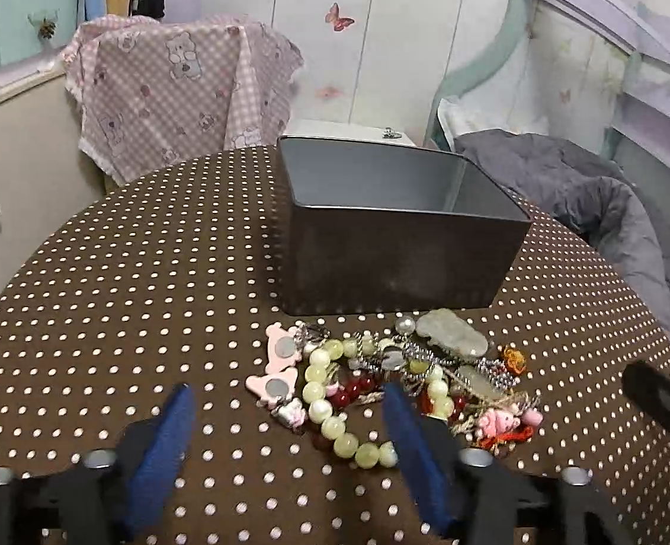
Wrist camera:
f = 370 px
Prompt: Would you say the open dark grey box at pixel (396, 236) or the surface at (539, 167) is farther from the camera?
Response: the surface at (539, 167)

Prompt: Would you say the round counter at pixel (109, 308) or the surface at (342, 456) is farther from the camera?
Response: the round counter at pixel (109, 308)

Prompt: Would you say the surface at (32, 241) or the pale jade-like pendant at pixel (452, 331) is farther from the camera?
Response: the surface at (32, 241)

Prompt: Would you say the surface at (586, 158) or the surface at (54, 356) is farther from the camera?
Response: the surface at (586, 158)

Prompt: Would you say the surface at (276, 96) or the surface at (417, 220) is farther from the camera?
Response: the surface at (276, 96)

